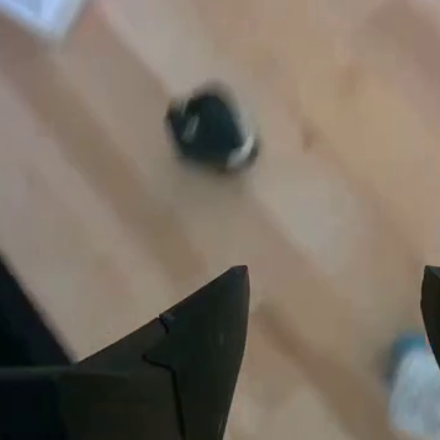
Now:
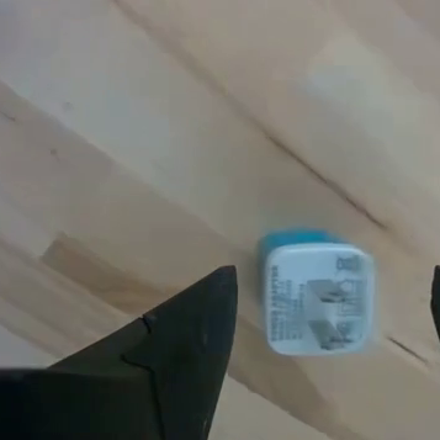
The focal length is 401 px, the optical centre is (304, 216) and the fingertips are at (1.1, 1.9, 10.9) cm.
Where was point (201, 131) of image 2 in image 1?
[371, 249]
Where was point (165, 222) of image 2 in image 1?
[332, 305]
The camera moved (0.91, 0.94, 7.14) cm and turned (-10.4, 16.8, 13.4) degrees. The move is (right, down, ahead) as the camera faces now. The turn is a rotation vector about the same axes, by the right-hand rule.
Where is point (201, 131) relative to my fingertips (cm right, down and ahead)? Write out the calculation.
Match in image 1: (371, 249)
Lens distortion: small
With the camera's turn undone = (371, 249) rotated by (10.4, -16.8, -13.4) degrees = (251, 174)
Disparity in x = 251 - 201 = 50 px
Pixels from centre = 251 - 304 = -53 px
Depth = (focal length · move right - pixels from centre · move ahead) / disparity = (401 · 0.91 - (-53) · 7.14) / 50 = (364.91 - (-378.42)) / 50 = 743.33 / 50 = 14.9 cm
Right of the camera = (x - centre x) · depth / focal length = (201 - 304) · 14.9 / 401 = -3.8 cm
Down from the camera = (y - centre y) · depth / focal length = (131 - 216) · 14.9 / 401 = -3.2 cm
From the fingertips = (right, down, depth) - fingertips = (-3.8, -3.2, 14.9) - (1.1, 1.9, 10.9) = (-4.9, -5.1, 4.0) cm
Between the fingers? no
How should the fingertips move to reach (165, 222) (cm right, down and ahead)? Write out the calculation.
Match in image 1: (332, 305)
Lens distortion: small
With the camera's turn undone = (332, 305) rotated by (10.4, -16.8, -13.4) degrees = (226, 237)
Disparity in x = 226 - 165 = 61 px
Pixels from centre = 226 - 304 = -78 px
Depth = (focal length · move right - pixels from centre · move ahead) / disparity = (401 · 0.91 - (-78) · 7.14) / 61 = (364.91 - (-556.92)) / 61 = 921.83 / 61 = 15.1 cm
Right of the camera = (x - centre x) · depth / focal length = (165 - 304) · 15.1 / 401 = -5.2 cm
Down from the camera = (y - centre y) · depth / focal length = (222 - 216) · 15.1 / 401 = 0.2 cm
From the fingertips = (right, down, depth) - fingertips = (-5.2, 0.2, 15.1) - (1.1, 1.9, 10.9) = (-6.3, -1.7, 4.2) cm
Between the fingers? no
